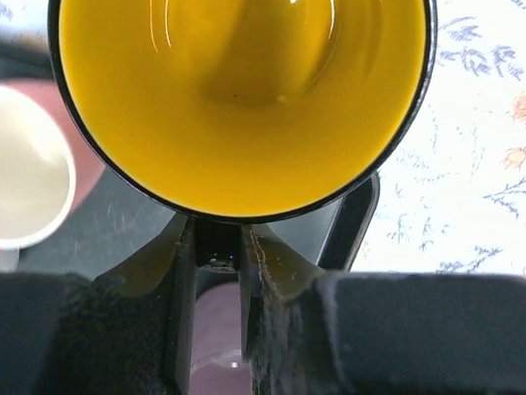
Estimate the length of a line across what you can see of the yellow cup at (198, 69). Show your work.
Real span ≈ 9.0 cm
Edge pixels: (55, 69), (431, 69)
Span in the image = 431 − 55 = 376 px
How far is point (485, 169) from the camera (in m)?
0.288
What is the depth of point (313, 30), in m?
0.155
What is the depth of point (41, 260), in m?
0.315
